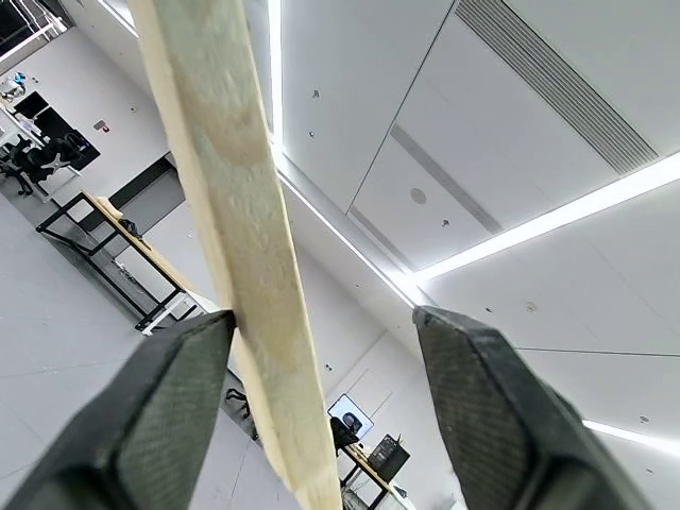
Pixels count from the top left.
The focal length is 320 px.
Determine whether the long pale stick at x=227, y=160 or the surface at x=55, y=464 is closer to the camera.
That would be the surface at x=55, y=464.
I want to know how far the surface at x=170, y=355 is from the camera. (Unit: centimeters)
That's 6.7cm.
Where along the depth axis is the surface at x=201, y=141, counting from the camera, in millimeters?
The surface at x=201, y=141 sits about 81mm away.
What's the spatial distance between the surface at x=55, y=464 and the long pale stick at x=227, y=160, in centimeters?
It comes to 7.2cm.
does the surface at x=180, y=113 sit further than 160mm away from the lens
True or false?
False.
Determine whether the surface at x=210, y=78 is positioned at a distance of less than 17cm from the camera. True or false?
True.
